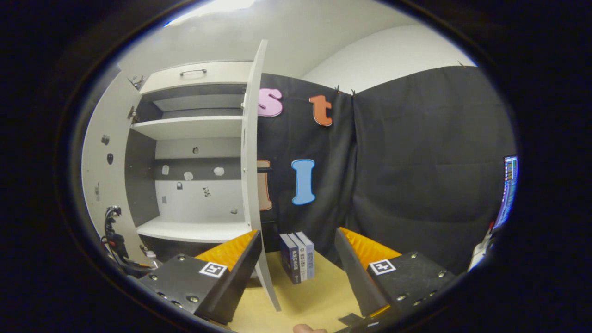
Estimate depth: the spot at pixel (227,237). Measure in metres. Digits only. 0.474
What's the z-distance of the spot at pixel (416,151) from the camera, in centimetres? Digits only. 59.0
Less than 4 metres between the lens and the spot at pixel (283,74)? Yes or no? yes
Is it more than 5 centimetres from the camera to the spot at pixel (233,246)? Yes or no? yes
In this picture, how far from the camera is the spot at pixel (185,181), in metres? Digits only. 0.567
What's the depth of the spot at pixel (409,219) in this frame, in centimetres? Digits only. 59.3
